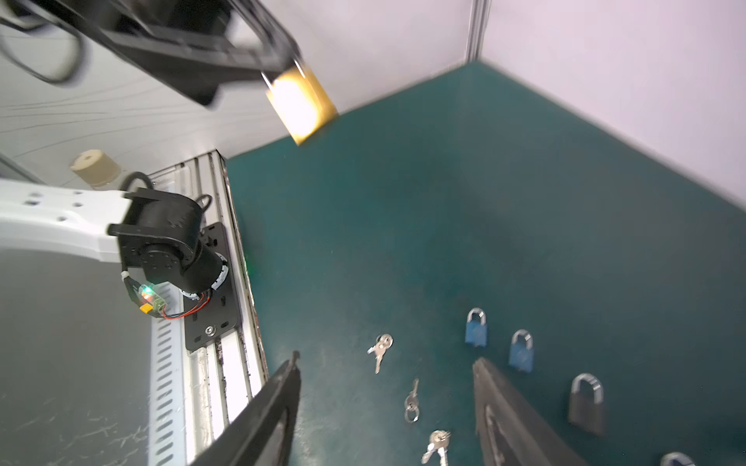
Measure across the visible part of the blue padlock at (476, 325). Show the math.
Physical size ≈ 4.6 cm
Edges: (475, 346), (477, 308)
Size in pixels = sqrt((477 - 475)^2 + (346 - 308)^2) = 38 px
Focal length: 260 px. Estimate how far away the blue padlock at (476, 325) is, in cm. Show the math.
Depth = focal length * physical size / size in pixels = 260 * 4.6 / 38 = 31.5 cm
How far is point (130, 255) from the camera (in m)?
0.28
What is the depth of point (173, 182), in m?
0.55
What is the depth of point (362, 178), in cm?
51.0
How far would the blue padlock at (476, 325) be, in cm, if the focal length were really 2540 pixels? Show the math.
Depth = focal length * physical size / size in pixels = 2540 * 4.6 / 38 = 307.5 cm
